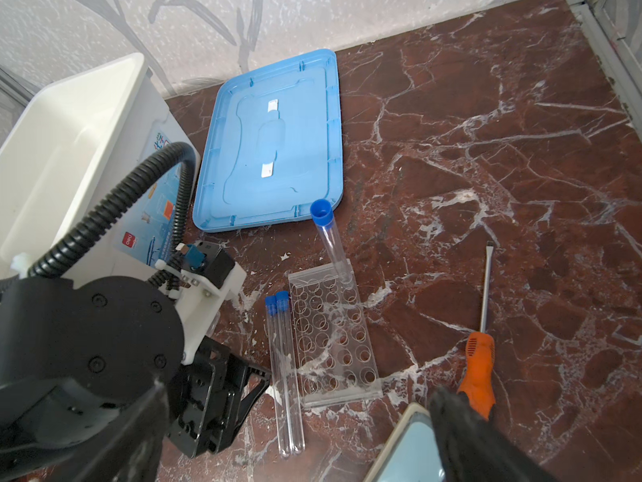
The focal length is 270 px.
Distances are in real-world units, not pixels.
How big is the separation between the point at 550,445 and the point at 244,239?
38.1cm

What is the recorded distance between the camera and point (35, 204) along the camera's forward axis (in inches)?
14.78

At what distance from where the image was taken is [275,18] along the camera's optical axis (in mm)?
518

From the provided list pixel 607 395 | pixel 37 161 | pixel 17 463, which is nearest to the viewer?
pixel 17 463

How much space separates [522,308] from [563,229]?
95 millimetres

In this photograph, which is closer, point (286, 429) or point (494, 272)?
point (286, 429)

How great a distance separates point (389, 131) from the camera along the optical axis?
0.42 metres

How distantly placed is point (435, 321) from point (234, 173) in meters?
0.36

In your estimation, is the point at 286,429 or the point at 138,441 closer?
the point at 138,441

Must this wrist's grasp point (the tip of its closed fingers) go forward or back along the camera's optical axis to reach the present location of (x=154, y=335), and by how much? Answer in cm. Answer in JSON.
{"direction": "forward", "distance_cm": 3.6}

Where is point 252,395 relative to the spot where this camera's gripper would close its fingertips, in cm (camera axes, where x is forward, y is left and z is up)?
(16.2, 5.7, -8.8)

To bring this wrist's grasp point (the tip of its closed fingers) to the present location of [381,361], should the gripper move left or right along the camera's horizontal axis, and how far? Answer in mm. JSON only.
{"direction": "right", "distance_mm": 73}

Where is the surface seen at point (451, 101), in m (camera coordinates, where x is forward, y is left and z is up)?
(0.414, -0.185, 0.189)

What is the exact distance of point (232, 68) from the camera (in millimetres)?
599

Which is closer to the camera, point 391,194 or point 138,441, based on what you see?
point 138,441

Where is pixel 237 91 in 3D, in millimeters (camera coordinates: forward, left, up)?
(543, 173, 286)

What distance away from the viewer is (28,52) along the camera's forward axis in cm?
55.9

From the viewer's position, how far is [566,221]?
0.32 m

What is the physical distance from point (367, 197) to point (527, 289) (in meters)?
0.20

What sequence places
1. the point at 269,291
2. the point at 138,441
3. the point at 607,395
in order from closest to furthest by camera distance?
the point at 138,441, the point at 607,395, the point at 269,291

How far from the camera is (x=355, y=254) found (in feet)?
1.16

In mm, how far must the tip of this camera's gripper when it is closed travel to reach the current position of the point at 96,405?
82

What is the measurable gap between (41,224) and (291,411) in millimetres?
456

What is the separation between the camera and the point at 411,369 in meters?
0.29

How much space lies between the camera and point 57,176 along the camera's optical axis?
407 millimetres

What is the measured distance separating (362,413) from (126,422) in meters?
0.26

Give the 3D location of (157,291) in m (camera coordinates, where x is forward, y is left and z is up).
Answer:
(0.143, 0.091, -0.026)
